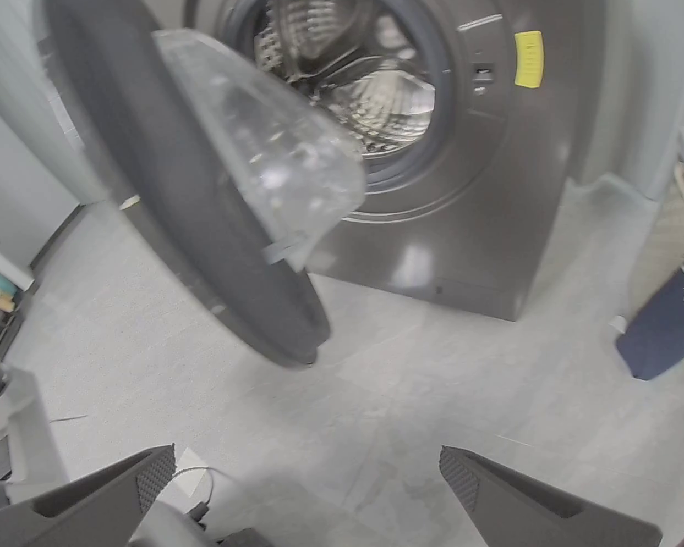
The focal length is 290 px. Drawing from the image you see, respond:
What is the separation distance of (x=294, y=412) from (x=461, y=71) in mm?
628

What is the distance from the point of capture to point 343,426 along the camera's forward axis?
51.7cm

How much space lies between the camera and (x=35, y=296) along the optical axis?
5.541ft

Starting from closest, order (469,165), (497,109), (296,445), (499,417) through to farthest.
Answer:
1. (497,109)
2. (469,165)
3. (499,417)
4. (296,445)

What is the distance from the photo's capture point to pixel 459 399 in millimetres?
493

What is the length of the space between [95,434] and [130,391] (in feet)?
0.701

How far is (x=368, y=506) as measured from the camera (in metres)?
0.411

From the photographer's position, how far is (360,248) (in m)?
0.581

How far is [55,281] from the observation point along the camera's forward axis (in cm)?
163.2

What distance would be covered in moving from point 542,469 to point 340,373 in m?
0.431

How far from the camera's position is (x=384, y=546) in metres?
0.359

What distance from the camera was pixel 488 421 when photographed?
0.453 metres

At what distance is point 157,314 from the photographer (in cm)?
91.2

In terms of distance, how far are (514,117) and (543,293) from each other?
44.7 cm

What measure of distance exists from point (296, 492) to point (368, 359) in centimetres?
31.0

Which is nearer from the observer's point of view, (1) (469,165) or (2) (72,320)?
(1) (469,165)

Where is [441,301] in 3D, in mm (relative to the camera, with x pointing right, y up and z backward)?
(211, -56, -599)

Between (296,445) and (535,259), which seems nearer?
(535,259)

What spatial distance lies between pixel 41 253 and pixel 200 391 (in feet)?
12.148

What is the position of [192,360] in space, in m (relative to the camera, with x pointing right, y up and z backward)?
(-0.427, -0.246, -0.729)

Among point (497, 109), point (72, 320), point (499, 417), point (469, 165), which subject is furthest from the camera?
point (72, 320)

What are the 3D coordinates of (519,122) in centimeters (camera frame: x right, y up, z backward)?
(19.0, 16.1, -26.8)
